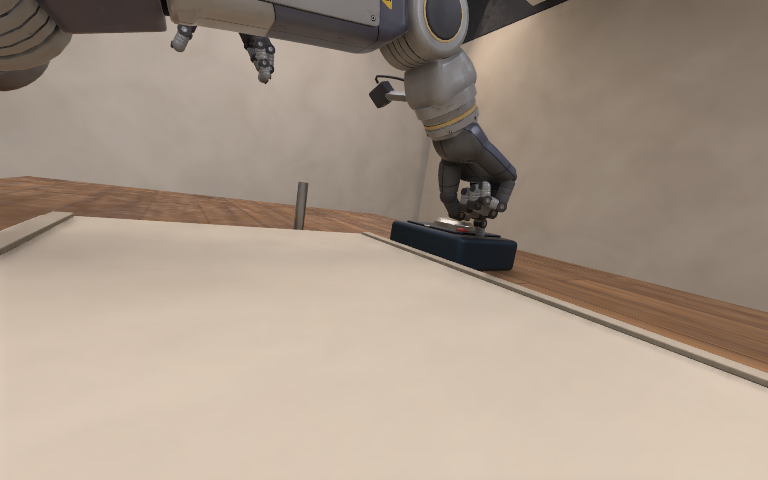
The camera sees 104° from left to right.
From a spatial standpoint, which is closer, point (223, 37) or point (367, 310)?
point (367, 310)

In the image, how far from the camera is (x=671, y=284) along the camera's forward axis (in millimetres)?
1408

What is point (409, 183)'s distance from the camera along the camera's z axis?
2843 millimetres

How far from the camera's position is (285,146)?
7.061ft

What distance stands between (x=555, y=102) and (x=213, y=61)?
2115 mm

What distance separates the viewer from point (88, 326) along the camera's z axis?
0.355ft

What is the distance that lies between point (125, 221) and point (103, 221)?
16mm

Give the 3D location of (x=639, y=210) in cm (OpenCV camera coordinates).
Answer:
(128.9, -14.9, 151.6)

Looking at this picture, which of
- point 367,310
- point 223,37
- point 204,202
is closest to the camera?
point 367,310

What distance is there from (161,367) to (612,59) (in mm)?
2271

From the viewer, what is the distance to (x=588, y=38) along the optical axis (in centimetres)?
173.9

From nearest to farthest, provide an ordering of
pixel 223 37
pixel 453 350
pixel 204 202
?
pixel 453 350 < pixel 204 202 < pixel 223 37

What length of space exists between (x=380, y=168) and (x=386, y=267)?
2.452 meters

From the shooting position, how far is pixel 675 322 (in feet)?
1.086

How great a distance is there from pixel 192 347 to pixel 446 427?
88 millimetres

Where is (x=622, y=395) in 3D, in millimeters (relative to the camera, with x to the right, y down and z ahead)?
(93, 60, 117)

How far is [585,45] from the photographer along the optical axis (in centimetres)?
175.0

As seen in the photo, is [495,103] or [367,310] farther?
[495,103]

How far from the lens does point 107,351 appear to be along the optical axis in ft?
0.315

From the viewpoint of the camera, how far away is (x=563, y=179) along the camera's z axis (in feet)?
5.967

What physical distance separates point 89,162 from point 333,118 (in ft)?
4.831

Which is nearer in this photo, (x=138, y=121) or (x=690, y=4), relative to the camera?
(x=690, y=4)

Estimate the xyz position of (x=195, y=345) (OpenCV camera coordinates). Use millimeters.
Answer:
(-67, 37, 107)
